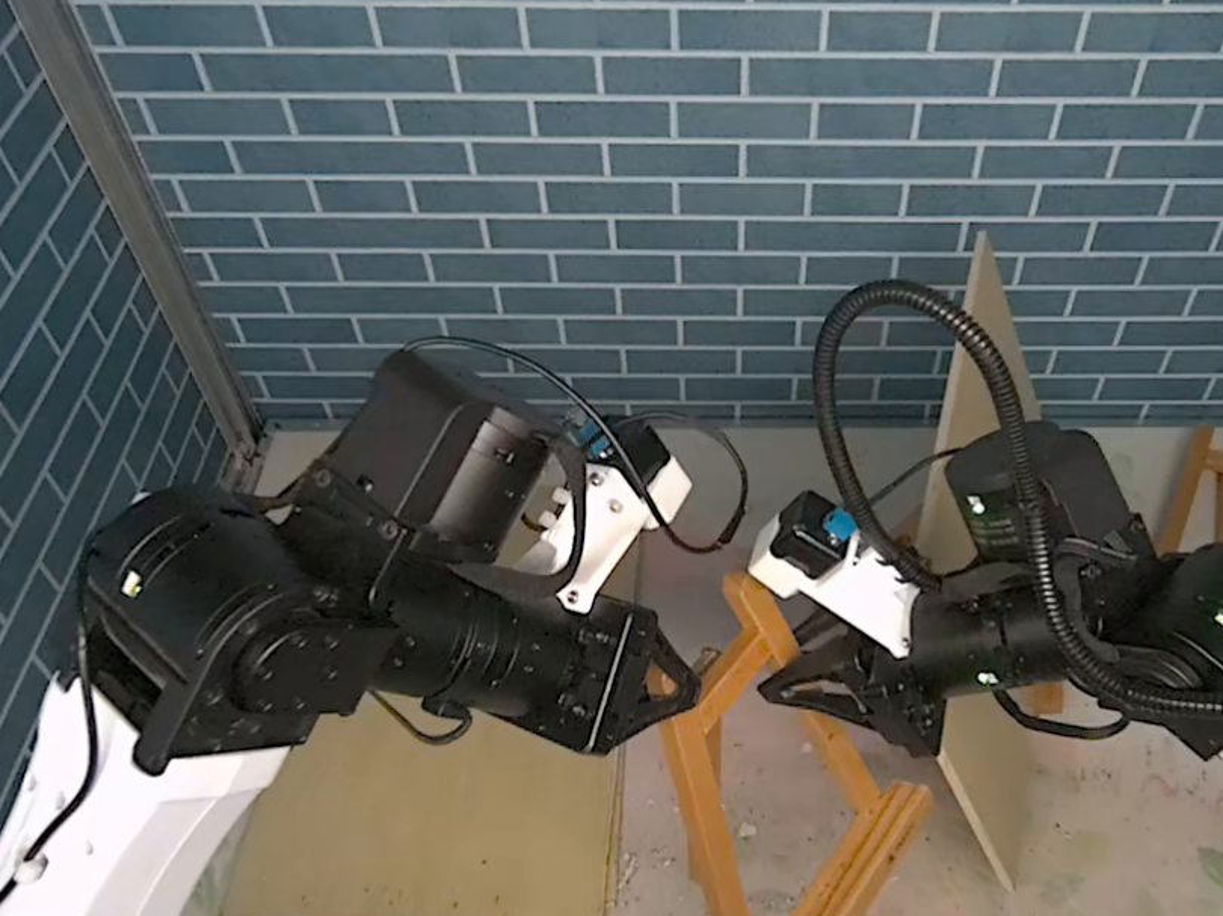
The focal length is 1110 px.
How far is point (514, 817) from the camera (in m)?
0.92
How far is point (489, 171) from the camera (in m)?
1.02
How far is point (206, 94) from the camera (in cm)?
96.6
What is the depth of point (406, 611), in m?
0.41
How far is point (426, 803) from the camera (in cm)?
93.3
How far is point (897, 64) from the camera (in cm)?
94.7
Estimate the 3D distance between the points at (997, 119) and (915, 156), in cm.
7.7
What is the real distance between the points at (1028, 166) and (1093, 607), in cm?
65.3
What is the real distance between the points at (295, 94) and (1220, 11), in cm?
78.8
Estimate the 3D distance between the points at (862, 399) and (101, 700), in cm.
97.1
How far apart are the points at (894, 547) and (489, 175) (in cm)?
66.0
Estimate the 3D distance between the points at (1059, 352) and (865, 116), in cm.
36.2
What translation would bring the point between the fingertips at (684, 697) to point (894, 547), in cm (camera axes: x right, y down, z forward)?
10.4, -7.7, -1.4
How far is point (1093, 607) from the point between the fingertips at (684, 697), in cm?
20.3
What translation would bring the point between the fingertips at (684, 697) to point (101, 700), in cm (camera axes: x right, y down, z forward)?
-17.2, -3.3, -21.6
